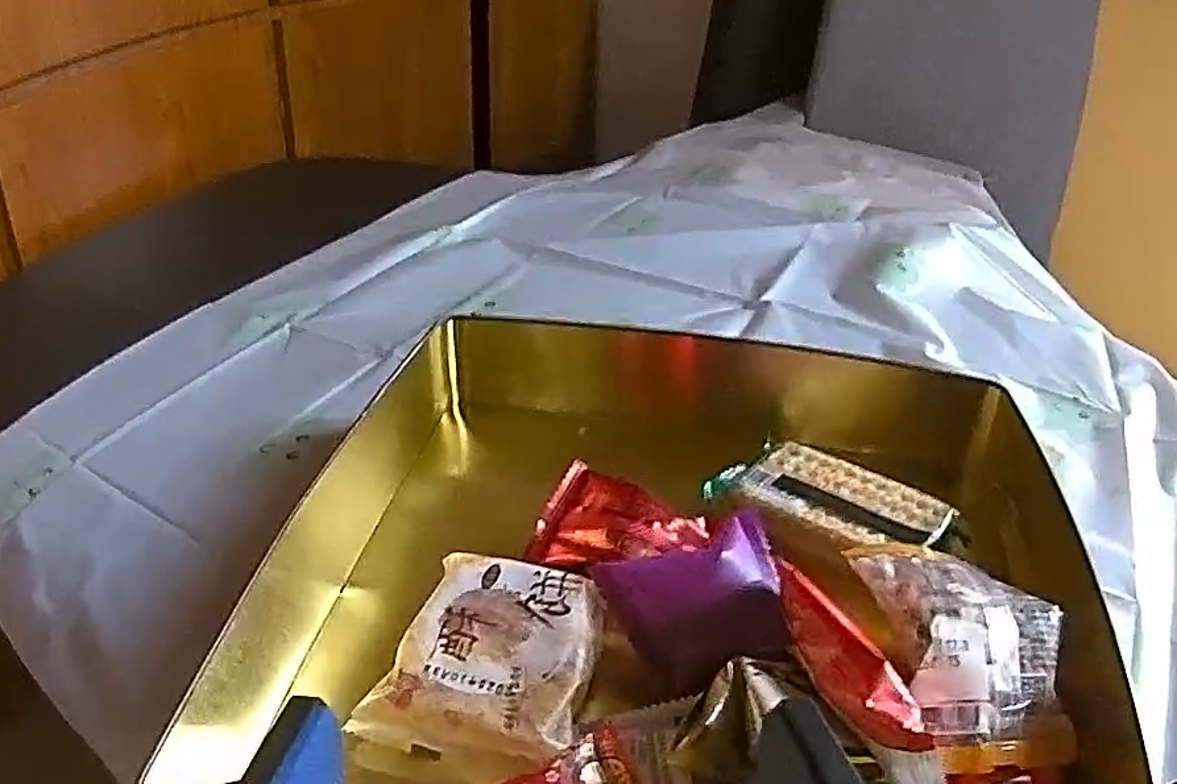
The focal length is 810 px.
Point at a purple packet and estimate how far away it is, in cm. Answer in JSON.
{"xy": [695, 609], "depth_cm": 26.1}
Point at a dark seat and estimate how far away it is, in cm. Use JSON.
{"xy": [108, 287], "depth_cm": 57.0}
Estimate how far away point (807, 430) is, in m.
0.376
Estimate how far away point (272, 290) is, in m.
0.533
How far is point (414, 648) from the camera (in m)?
0.259
